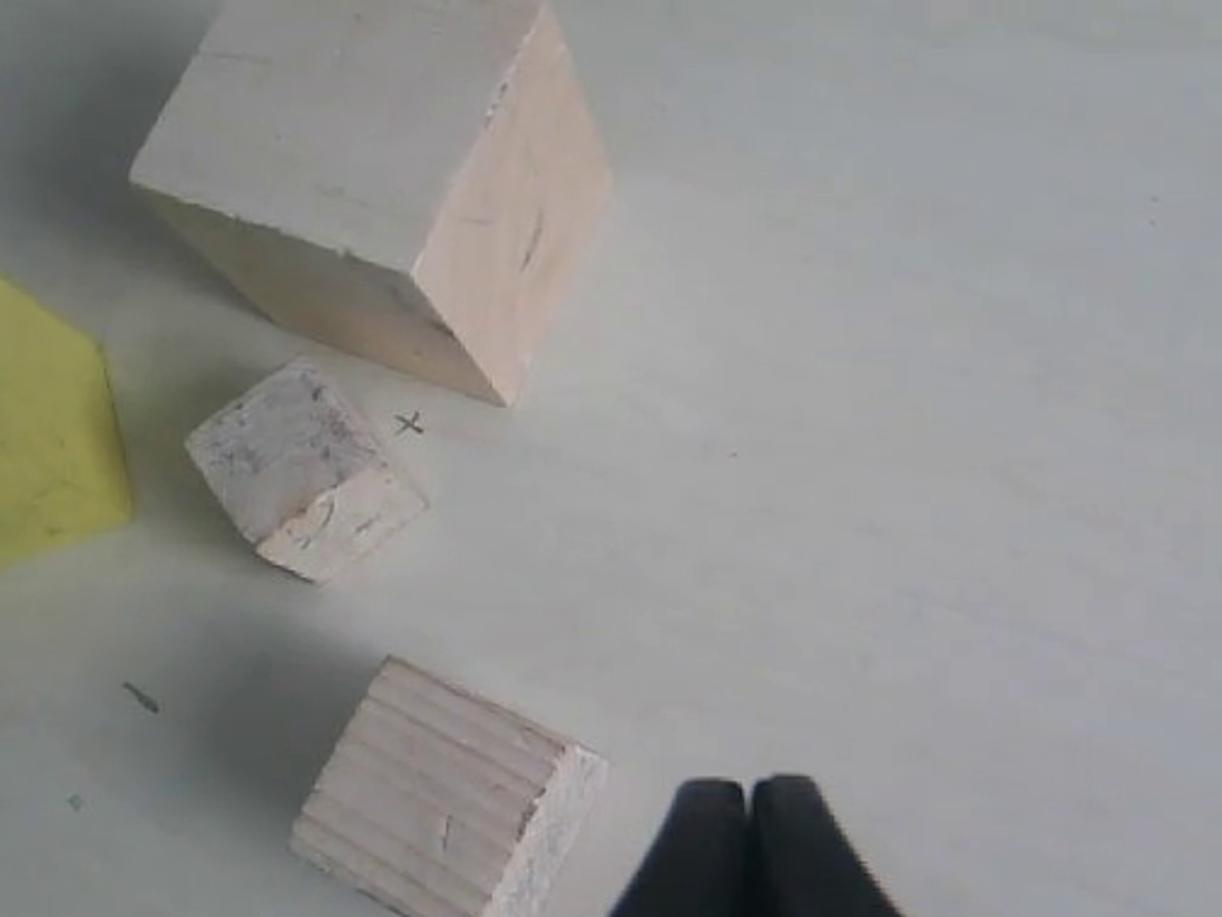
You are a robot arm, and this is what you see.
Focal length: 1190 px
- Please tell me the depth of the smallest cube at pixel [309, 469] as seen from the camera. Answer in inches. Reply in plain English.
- The camera is separated from the smallest cube at pixel [309, 469] by 12.1 inches.
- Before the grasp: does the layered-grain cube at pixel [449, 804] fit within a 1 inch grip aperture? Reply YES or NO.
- NO
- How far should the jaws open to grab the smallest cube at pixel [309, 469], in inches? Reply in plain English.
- Measured across, the smallest cube at pixel [309, 469] comes to 1.6 inches.
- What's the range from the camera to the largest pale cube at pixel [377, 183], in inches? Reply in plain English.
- Measured from the camera, the largest pale cube at pixel [377, 183] is 11.0 inches away.
